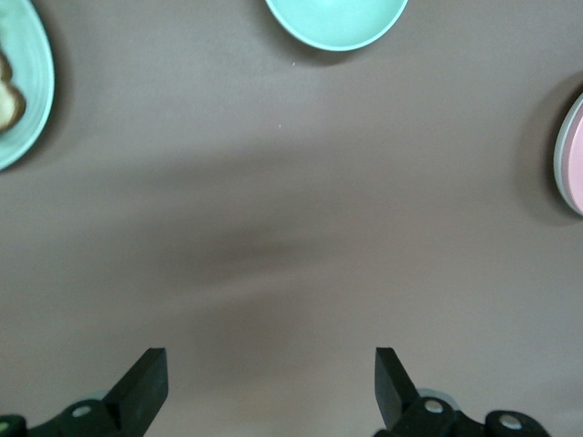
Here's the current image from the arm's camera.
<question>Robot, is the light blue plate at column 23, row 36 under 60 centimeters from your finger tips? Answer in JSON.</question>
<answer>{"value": true}</answer>
